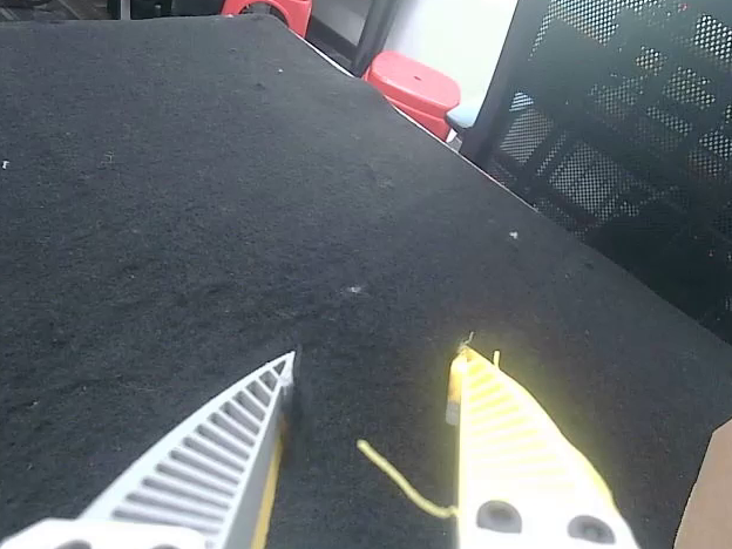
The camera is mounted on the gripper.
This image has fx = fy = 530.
Q1. Which is closest to the camera between the point at column 157, row 302 and the point at column 325, row 75? Answer in a sentence.
A1. Of the point at column 157, row 302 and the point at column 325, row 75, nearest the camera position is the point at column 157, row 302.

Q2. Okay, the point at column 455, row 246 versus the point at column 124, row 257: which one's closer to the camera? Answer in a sentence.
A2. Looking at the point at column 455, row 246 and the point at column 124, row 257, what sits nearer the lens is the point at column 124, row 257.

Q3. Which is the more distant of the point at column 176, row 287 and the point at column 469, row 149? Answer in a sentence.
A3. Given the point at column 176, row 287 and the point at column 469, row 149, the farther one from the lens is the point at column 469, row 149.

